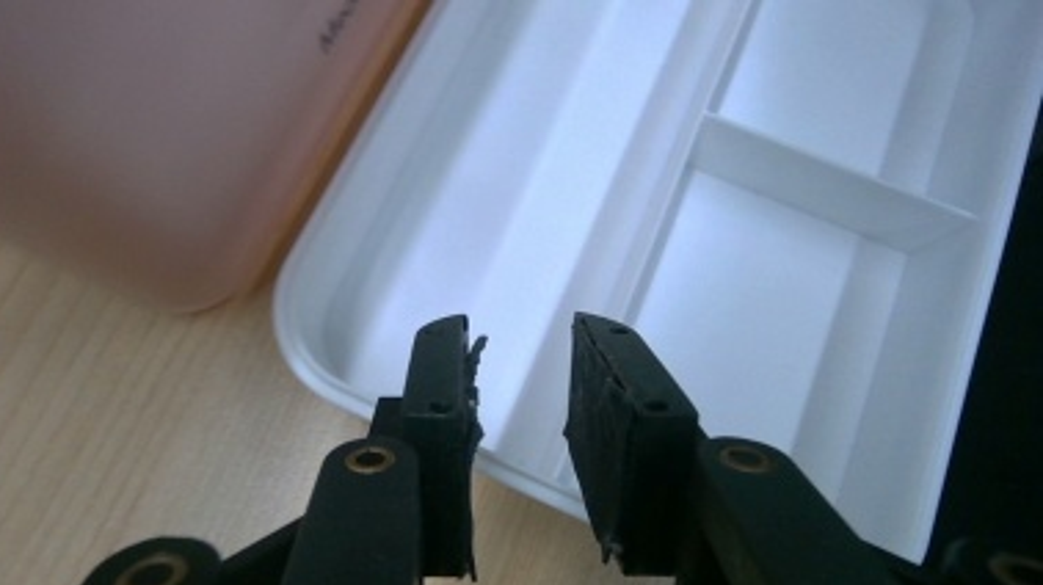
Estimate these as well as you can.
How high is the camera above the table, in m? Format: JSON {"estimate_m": 0.166}
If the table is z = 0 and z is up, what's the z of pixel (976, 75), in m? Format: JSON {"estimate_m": 0.000}
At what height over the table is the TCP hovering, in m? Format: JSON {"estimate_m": 0.055}
